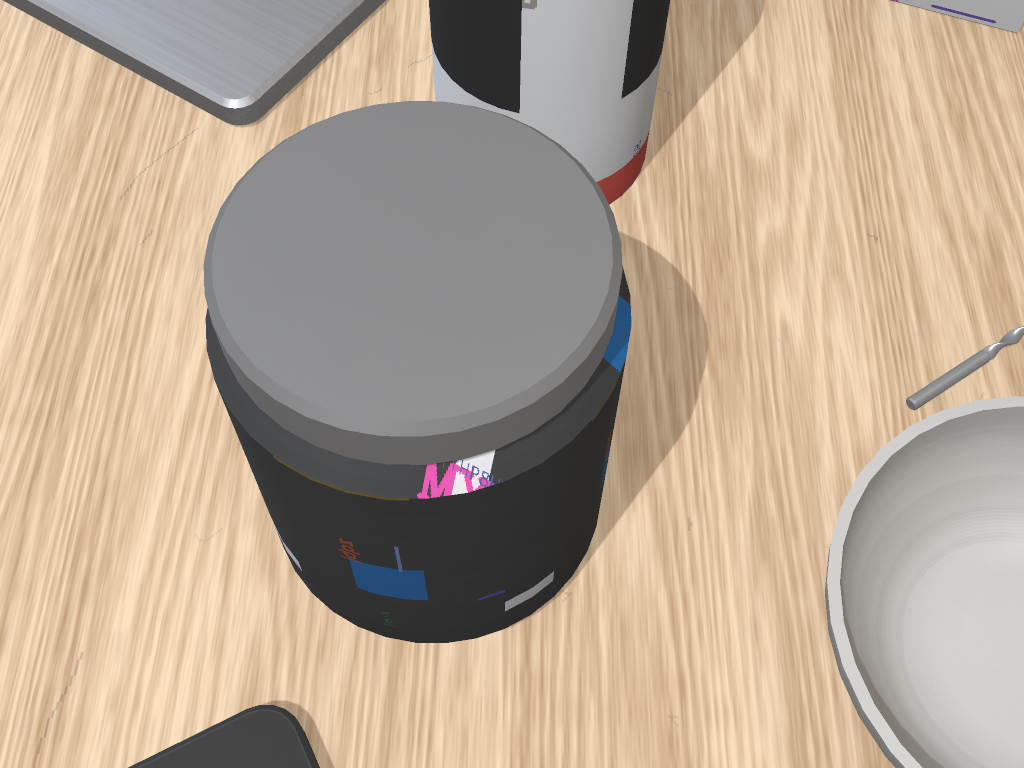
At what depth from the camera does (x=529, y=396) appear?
0.678 feet

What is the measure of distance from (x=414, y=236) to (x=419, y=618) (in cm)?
9.9

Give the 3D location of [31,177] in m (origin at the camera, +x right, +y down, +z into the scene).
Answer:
(-0.156, -0.067, 0.375)

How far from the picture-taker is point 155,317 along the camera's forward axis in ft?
1.139

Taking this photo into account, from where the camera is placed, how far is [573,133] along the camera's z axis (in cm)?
33.4

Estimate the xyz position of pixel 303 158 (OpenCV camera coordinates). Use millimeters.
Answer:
(-42, -46, 234)

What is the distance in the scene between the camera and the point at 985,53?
40.8 centimetres

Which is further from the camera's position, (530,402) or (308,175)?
(308,175)

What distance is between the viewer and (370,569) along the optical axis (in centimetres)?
25.1

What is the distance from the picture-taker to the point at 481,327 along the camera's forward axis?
0.213 metres

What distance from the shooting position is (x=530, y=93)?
32.0cm

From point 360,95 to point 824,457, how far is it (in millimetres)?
197

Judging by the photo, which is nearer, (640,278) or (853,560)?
(853,560)

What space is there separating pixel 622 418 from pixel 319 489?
0.129m

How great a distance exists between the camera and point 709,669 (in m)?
0.293

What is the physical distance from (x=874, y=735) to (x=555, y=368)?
118 mm

